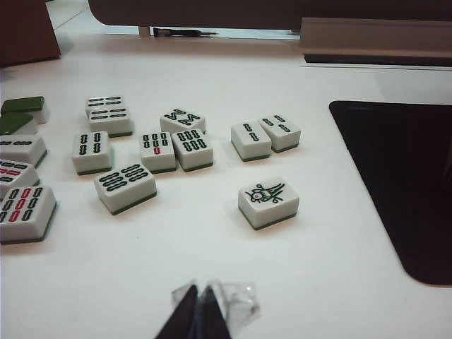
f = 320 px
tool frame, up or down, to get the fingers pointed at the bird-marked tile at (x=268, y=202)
Down.
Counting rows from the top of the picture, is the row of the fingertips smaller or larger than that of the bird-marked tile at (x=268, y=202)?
Larger.
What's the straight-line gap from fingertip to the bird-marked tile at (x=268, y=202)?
17.2 cm.
